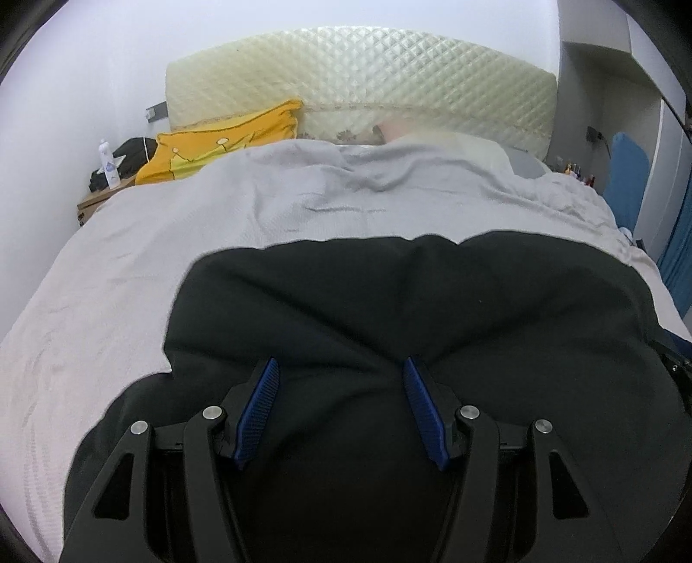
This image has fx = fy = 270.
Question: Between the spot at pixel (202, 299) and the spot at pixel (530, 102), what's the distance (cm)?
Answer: They're about 137.5cm apart.

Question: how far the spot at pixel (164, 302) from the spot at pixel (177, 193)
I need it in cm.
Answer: Straight line: 36.0cm.

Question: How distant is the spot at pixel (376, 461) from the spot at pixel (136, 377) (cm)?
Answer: roughly 27.6cm

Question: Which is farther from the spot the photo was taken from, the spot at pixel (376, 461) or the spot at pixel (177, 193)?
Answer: The spot at pixel (177, 193) is the more distant one.

